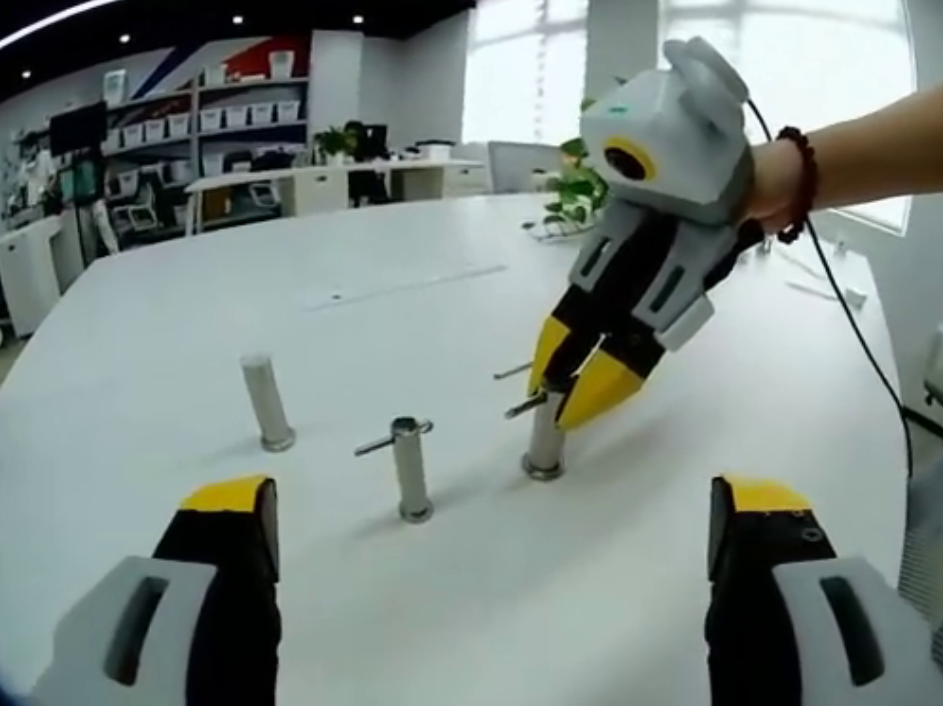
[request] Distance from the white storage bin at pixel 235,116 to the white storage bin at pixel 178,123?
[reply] The vector from the white storage bin at pixel 178,123 to the white storage bin at pixel 235,116 has a length of 76.9 centimetres.
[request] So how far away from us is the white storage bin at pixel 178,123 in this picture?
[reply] The z-distance from the camera to the white storage bin at pixel 178,123 is 341.3 centimetres.
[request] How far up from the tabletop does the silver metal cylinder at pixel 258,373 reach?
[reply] The silver metal cylinder at pixel 258,373 rises 6.4 centimetres from the tabletop.
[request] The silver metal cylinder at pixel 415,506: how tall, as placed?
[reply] In this pose, the height of the silver metal cylinder at pixel 415,506 is 6.3 centimetres.
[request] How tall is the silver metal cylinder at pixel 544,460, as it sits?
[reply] The silver metal cylinder at pixel 544,460 rises 5.7 centimetres from the tabletop.
